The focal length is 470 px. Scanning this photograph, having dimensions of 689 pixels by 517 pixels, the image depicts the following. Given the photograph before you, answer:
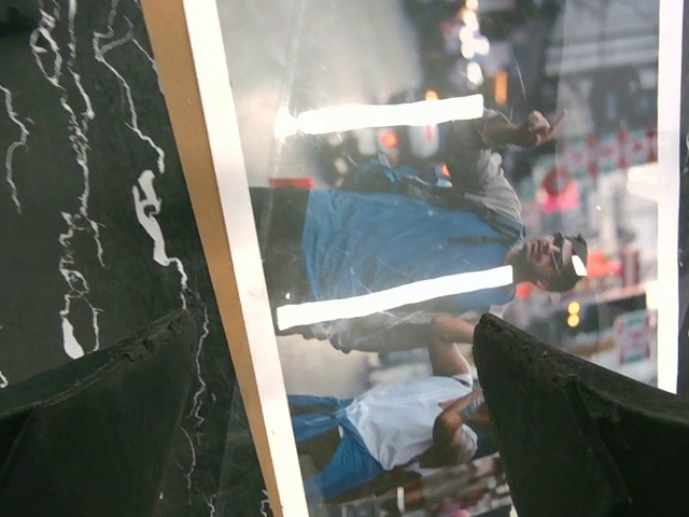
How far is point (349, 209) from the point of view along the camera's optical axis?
0.27 metres

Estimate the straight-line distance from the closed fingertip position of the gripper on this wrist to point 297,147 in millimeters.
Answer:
139

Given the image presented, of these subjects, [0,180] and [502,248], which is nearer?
[0,180]

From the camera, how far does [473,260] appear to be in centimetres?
29.4

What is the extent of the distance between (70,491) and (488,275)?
261 mm

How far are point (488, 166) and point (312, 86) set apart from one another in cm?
11.6

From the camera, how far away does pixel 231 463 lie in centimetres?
28.9

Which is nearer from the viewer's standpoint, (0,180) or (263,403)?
(0,180)

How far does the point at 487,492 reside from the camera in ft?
1.08

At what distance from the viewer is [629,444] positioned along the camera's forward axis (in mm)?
70

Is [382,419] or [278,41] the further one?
[382,419]

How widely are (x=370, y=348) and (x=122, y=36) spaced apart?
0.722ft

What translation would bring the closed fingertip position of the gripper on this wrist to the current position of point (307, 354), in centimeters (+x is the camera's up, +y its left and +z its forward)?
(-3.9, 1.9, 13.4)

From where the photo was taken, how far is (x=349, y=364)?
11.41 inches

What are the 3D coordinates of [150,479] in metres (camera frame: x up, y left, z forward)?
(-0.054, 0.047, 0.112)

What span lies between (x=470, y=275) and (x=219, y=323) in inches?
6.22

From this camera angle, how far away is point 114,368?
0.10 m

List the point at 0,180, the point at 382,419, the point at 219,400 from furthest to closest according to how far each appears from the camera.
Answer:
the point at 382,419 > the point at 219,400 > the point at 0,180

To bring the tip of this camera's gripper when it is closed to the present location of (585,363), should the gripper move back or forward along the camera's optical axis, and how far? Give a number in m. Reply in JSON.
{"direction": "back", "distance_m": 0.052}

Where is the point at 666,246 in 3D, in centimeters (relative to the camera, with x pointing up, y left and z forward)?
(0.9, -22.3, 32.1)

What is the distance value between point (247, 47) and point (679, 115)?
0.28 m

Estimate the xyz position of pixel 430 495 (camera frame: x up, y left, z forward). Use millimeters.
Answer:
(-164, -59, 319)

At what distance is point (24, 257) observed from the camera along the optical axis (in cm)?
24.4

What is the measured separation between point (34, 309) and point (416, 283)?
0.713ft

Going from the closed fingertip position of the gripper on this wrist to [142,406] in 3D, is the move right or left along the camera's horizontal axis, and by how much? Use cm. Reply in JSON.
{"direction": "left", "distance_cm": 4.4}

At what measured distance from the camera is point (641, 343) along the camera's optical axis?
1.086 feet

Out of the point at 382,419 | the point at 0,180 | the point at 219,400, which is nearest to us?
the point at 0,180
